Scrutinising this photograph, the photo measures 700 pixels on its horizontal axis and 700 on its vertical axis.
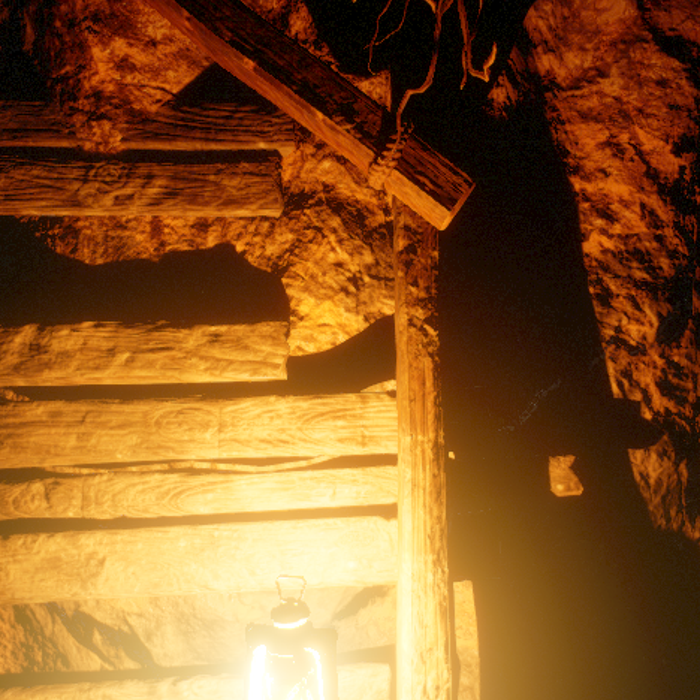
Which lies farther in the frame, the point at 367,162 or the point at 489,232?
the point at 489,232

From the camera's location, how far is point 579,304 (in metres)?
2.21

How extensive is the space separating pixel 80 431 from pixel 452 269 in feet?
5.41

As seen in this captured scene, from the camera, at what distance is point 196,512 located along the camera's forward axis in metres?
1.99

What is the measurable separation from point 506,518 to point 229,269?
5.68 ft

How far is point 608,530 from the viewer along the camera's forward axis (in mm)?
2314

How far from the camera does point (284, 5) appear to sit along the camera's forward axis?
6.65 feet

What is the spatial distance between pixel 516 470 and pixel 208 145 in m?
1.91

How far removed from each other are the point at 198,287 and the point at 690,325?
2347 mm

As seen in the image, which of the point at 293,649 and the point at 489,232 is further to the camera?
the point at 489,232

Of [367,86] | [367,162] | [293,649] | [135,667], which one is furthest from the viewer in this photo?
[135,667]

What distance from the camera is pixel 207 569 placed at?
196 centimetres

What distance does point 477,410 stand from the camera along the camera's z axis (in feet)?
6.54

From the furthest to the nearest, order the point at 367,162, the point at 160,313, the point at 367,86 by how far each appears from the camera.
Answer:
the point at 160,313 > the point at 367,86 > the point at 367,162

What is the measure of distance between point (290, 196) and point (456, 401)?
114 cm

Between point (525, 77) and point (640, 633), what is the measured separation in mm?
2775

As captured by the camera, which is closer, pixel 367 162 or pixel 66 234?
pixel 367 162

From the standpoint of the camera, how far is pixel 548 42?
211 centimetres

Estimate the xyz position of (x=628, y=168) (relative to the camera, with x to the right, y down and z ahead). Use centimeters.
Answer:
(134, -87, 212)

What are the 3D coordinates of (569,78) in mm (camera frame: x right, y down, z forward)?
(1089, -1348, 2173)

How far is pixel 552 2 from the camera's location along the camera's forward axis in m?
2.05

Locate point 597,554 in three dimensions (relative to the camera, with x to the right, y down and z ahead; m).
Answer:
(1.20, 0.98, 2.34)

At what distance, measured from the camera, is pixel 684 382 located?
7.29 feet
